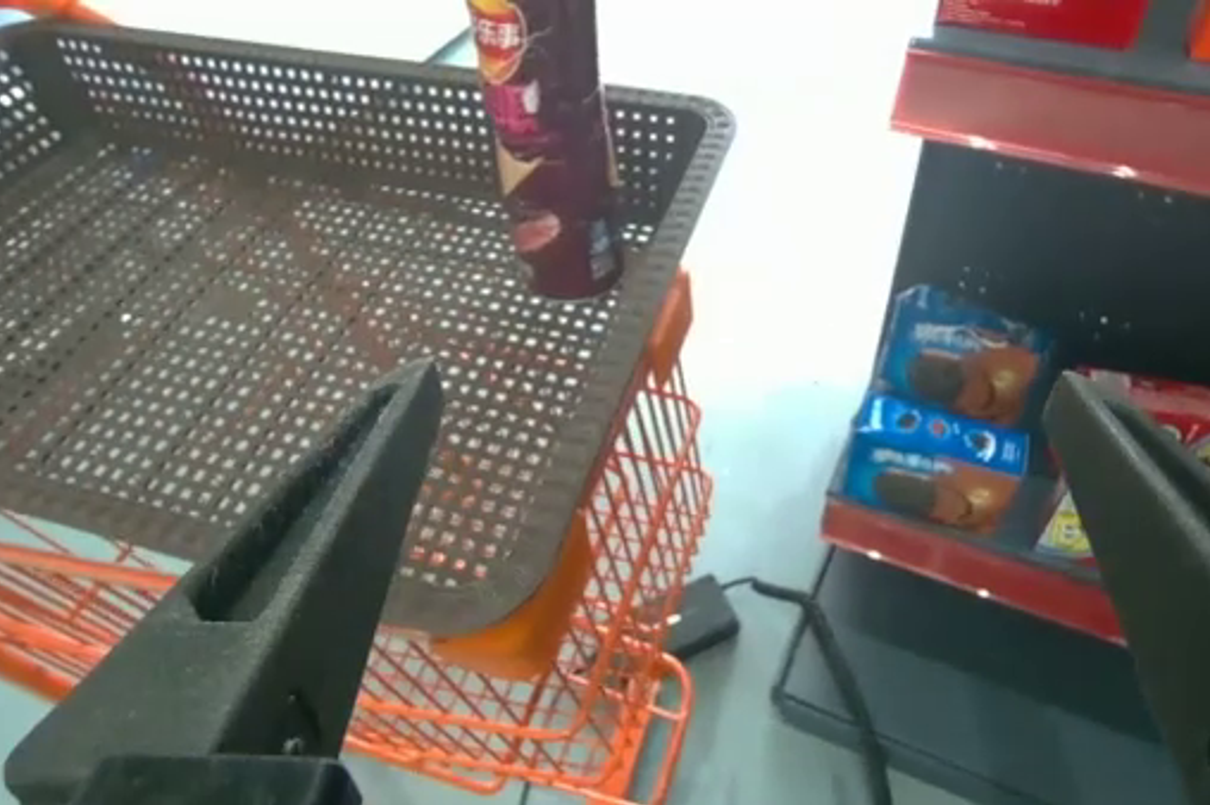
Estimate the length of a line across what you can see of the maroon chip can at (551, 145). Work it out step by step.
Real size ≈ 5.3 cm
Endpoints: (497, 153), (608, 138)
Apparent size = sqrt((608 - 497)^2 + (153 - 138)^2) = 112 px
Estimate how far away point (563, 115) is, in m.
0.354
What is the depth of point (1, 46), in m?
0.515
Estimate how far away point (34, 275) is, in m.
0.469
